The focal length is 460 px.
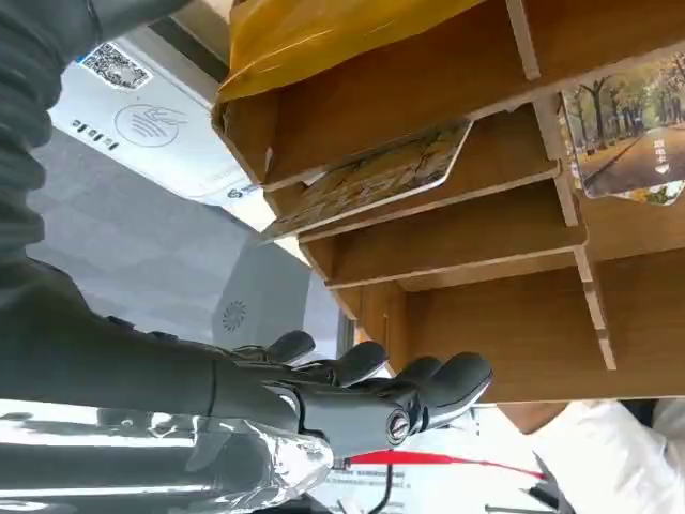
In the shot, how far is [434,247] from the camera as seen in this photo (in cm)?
18.7

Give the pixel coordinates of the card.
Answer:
[374, 177]

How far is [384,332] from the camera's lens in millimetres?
239

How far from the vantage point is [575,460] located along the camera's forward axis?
23.08 inches

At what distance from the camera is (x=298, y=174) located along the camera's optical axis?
0.551ft

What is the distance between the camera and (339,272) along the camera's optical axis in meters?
0.208

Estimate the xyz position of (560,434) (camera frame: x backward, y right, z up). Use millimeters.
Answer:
(-587, 281, -229)

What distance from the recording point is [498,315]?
238 mm

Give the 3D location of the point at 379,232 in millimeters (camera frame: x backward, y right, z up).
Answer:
(-206, 16, 11)

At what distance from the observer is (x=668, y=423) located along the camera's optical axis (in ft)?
2.066

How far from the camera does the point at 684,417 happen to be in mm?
623
